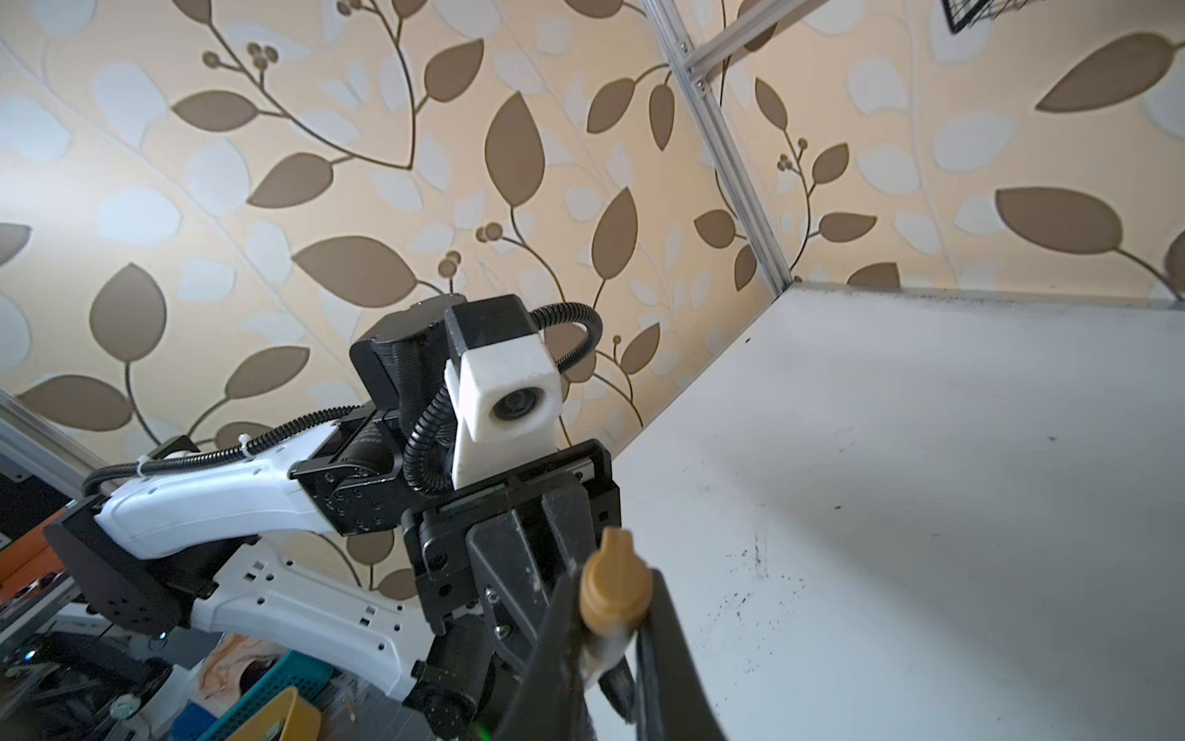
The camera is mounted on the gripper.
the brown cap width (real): 1.3 cm
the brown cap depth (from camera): 7.7 cm
